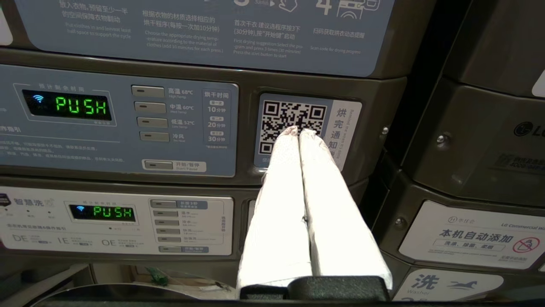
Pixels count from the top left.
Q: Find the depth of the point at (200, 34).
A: It's 8.8 in away.
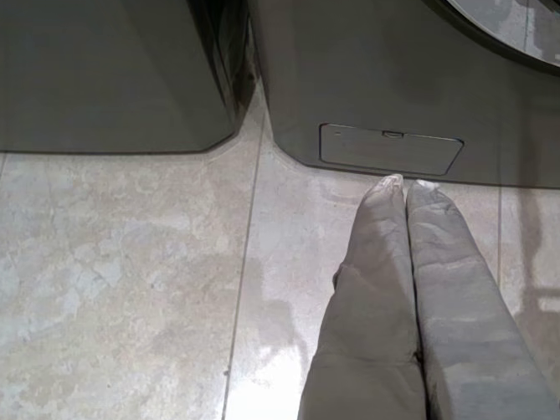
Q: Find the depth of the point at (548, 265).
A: It's 27.3 in away.
